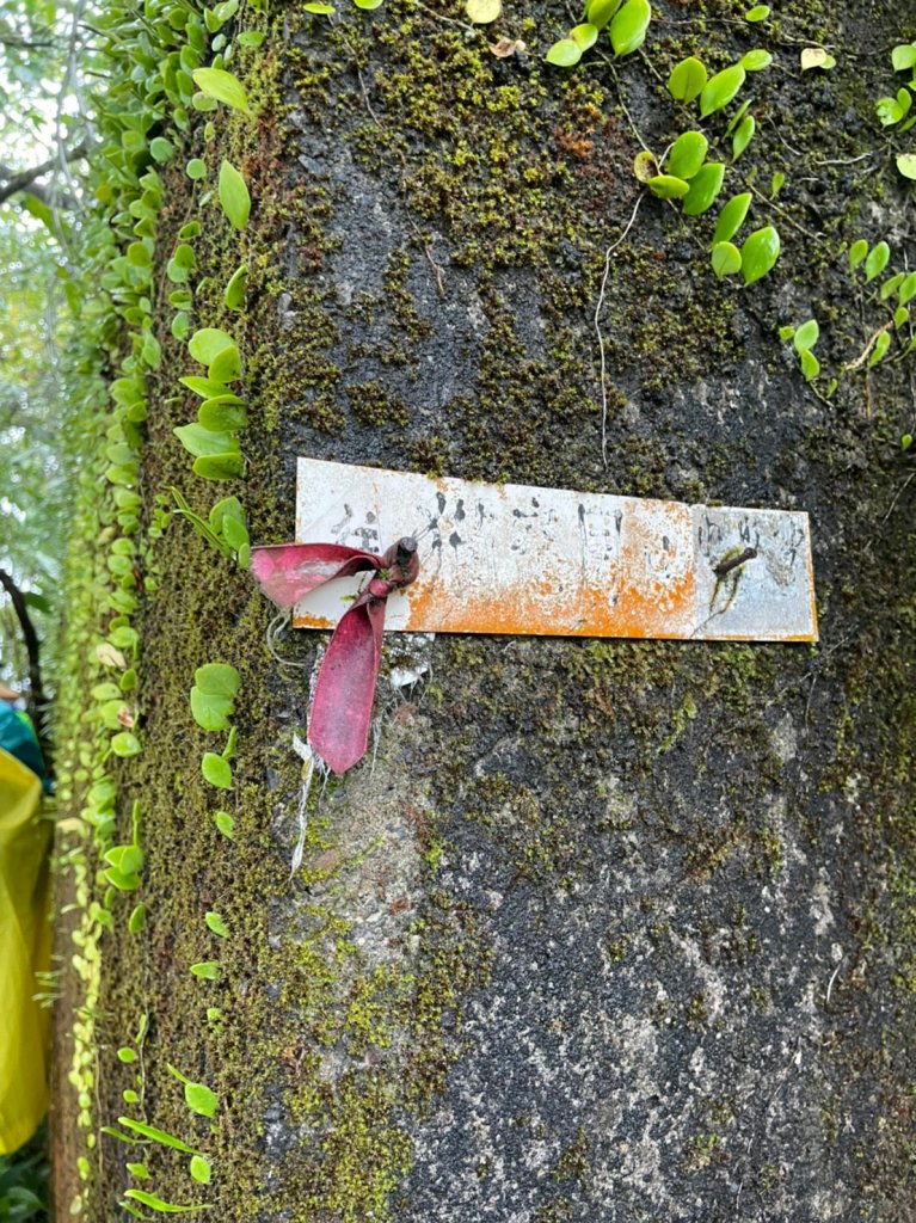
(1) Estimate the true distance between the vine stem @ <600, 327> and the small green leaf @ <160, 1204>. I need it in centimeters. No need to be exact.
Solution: 33 cm
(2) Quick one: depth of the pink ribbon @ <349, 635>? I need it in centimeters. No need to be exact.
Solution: 36 cm
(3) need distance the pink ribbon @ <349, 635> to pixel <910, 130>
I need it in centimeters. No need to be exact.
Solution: 32 cm
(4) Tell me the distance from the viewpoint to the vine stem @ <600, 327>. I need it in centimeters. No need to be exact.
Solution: 40 cm
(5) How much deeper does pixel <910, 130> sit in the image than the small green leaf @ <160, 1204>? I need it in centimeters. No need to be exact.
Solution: 9 cm
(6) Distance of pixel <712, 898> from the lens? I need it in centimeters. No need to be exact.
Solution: 41 cm
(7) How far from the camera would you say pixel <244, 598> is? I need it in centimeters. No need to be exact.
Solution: 38 cm
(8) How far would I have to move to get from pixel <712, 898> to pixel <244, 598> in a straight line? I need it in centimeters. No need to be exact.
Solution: 20 cm
